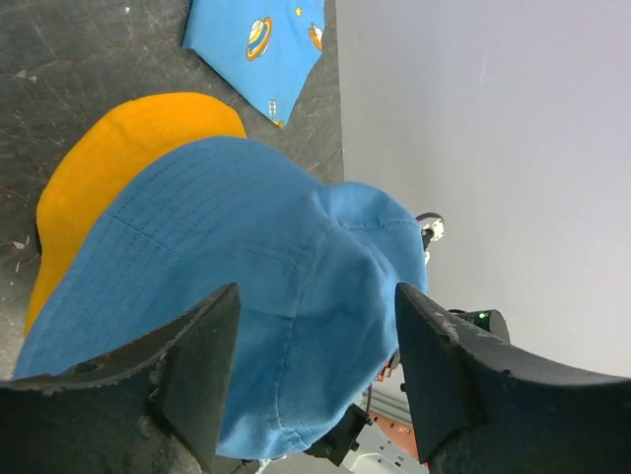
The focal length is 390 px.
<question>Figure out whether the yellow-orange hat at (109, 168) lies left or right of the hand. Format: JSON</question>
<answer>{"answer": "left"}</answer>
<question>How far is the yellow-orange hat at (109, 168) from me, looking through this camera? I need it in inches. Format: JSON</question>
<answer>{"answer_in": 8.3}</answer>
